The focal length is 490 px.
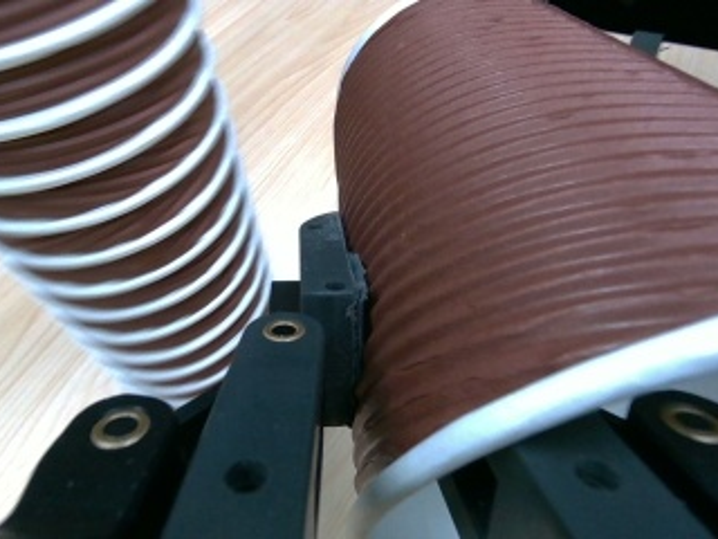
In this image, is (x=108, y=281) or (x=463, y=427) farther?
(x=108, y=281)

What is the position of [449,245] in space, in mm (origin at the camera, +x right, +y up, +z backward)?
(14, 4, -76)

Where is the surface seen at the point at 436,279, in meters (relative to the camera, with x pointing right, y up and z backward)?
(0.012, -0.002, -0.076)

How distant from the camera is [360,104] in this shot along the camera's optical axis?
0.124 metres

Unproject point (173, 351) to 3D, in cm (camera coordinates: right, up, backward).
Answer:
(-6.7, -3.0, -17.2)

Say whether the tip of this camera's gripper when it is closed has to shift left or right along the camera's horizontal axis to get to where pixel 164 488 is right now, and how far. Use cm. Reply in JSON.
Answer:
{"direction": "left", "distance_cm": 2.5}

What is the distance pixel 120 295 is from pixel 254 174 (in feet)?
0.637

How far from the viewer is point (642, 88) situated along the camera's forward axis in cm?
8.0

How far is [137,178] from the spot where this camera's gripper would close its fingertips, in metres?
0.065

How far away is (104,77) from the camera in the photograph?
0.345 ft

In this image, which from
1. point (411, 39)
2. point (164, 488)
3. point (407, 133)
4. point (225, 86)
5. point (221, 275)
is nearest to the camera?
point (164, 488)

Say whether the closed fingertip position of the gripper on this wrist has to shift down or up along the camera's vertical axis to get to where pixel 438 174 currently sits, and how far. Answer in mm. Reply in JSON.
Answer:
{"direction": "up", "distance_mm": 18}

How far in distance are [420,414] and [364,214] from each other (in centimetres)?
4.4

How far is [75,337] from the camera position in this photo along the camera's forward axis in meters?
0.249

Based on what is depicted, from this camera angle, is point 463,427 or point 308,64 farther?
point 308,64

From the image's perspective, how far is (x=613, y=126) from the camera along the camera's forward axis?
0.075 metres

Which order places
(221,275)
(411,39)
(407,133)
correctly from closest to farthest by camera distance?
1. (407,133)
2. (411,39)
3. (221,275)

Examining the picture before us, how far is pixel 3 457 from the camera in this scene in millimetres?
211

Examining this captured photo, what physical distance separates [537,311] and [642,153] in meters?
0.028

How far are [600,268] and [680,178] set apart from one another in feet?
0.055

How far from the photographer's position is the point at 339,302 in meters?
0.085

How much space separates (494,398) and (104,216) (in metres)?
0.109

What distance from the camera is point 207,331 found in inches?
6.85

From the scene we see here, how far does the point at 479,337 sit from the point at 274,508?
0.113 feet

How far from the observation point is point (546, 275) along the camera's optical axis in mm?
66

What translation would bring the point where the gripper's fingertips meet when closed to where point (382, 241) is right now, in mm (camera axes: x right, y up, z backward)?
(4, 7, 22)

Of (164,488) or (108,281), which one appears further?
(108,281)
